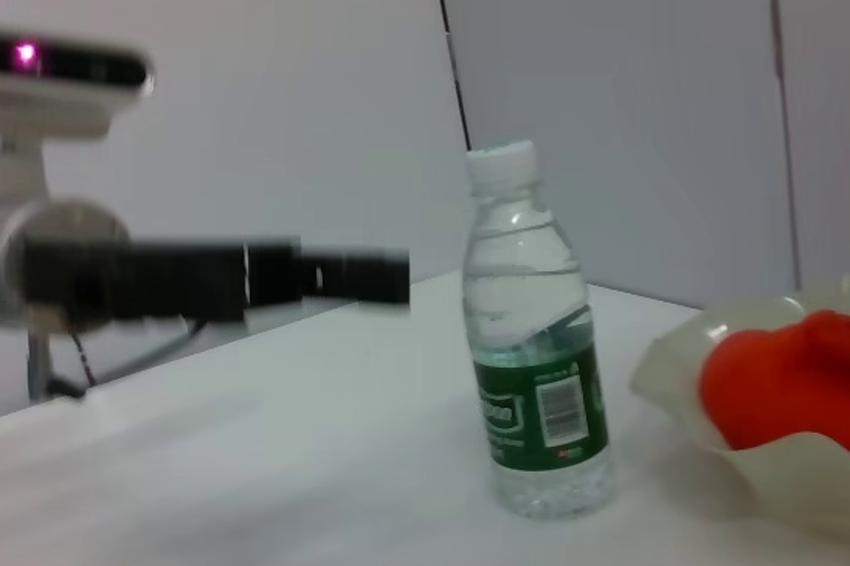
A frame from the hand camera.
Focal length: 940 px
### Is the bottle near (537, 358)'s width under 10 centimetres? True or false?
true

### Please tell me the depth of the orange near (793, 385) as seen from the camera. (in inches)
17.0

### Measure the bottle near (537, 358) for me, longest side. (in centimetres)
17.6

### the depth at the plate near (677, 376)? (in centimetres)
47.9

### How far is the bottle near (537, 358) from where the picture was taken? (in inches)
16.8

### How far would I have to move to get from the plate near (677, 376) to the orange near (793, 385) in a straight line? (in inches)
2.4

